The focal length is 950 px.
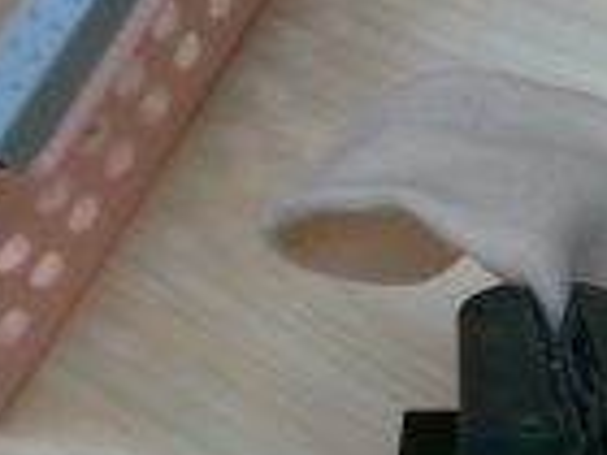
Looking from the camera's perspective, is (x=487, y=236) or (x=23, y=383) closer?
(x=487, y=236)

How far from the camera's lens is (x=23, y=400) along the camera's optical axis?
0.24 m

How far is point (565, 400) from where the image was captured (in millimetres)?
89

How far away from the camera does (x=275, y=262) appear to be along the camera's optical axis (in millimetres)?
237

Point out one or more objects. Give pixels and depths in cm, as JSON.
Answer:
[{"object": "basket", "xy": [93, 218], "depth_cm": 23.2}, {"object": "pale beige sock", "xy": [591, 210], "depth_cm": 12.8}]

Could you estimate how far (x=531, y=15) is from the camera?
24.1 cm

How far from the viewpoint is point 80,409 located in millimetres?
237

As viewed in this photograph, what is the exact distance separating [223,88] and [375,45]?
0.04 metres

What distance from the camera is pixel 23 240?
0.694 feet

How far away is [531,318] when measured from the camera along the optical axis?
10.2cm

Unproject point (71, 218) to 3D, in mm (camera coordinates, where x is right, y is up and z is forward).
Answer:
(-52, 2, 228)

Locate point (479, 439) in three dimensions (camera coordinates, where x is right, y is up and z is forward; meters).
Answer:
(0.015, -0.018, 0.077)

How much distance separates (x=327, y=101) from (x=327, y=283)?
0.157 feet

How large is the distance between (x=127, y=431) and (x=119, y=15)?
0.337 feet

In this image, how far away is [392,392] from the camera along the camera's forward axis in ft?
0.73

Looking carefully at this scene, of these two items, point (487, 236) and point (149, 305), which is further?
point (149, 305)

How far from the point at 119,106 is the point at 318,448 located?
8.9 cm
